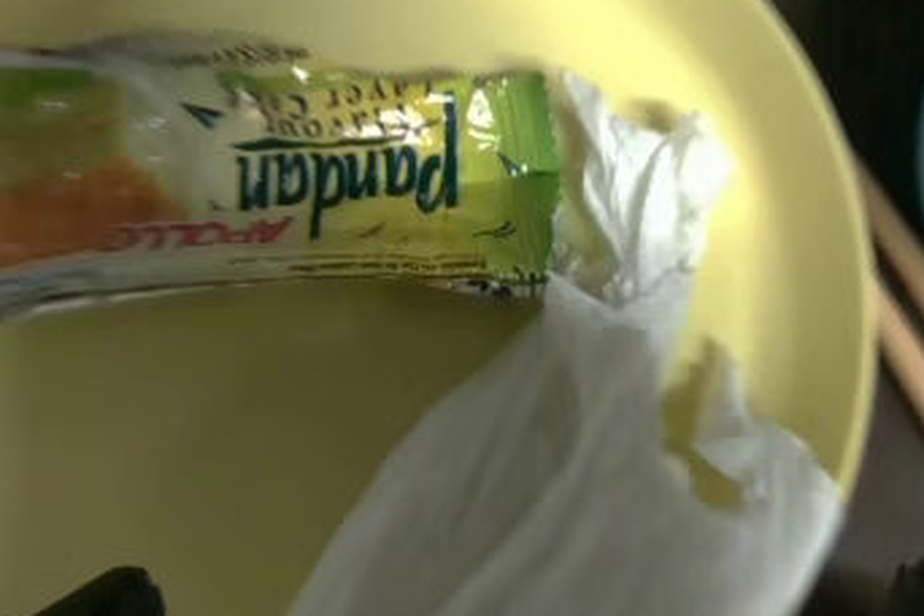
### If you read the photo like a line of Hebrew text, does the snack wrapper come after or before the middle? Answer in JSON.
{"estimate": "after"}

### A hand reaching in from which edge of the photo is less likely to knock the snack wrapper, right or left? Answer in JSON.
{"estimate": "right"}

